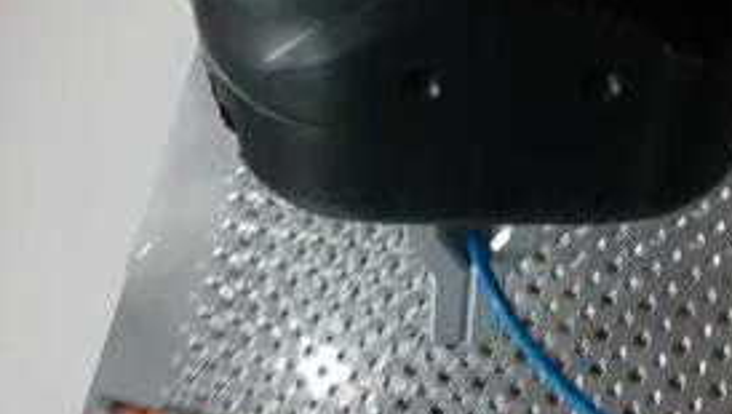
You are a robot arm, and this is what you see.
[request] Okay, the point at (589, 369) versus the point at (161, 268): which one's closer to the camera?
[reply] point at (589, 369)
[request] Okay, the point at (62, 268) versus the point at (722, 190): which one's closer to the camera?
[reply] point at (722, 190)
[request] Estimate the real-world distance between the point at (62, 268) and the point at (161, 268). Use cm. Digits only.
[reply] 7.2
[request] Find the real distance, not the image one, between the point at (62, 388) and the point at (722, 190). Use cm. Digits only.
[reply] 40.4
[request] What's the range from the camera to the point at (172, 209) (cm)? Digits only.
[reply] 52.6
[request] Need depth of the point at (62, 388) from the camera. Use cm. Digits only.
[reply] 49.9
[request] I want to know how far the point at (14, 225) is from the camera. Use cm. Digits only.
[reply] 55.6
